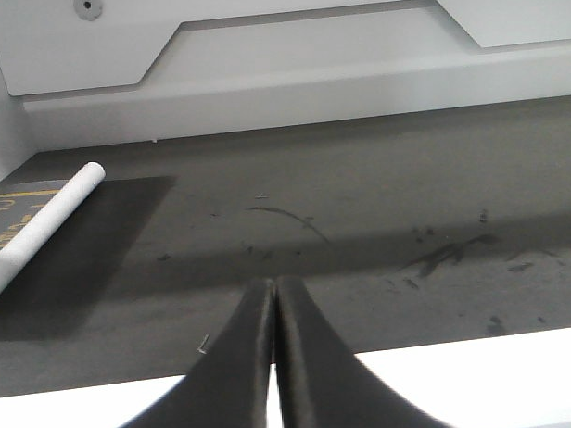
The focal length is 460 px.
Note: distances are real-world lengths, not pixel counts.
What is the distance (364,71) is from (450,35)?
19.0 cm

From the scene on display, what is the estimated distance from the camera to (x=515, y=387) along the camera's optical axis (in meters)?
0.325

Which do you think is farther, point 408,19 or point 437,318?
point 408,19

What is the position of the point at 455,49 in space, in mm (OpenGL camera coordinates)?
(362, 351, -974)

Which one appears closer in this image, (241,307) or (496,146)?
(241,307)

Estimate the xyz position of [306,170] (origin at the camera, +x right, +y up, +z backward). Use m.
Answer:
(0.035, 0.073, -0.767)

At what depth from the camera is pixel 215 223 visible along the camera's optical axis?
616mm

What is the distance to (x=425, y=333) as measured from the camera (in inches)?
15.73

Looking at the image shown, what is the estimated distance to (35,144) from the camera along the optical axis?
0.990 meters

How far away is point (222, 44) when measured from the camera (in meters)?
0.927

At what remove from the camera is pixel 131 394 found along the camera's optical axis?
13.42 inches

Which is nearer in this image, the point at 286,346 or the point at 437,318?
the point at 286,346

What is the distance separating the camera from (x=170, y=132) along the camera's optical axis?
39.60 inches

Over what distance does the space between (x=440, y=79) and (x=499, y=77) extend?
13.1 cm

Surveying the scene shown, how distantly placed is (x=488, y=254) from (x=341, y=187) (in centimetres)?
24.6

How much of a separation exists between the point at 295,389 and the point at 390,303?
38.3 cm

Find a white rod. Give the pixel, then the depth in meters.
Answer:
[44,231], 0.580 meters

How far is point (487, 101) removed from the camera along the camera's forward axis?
40.93 inches
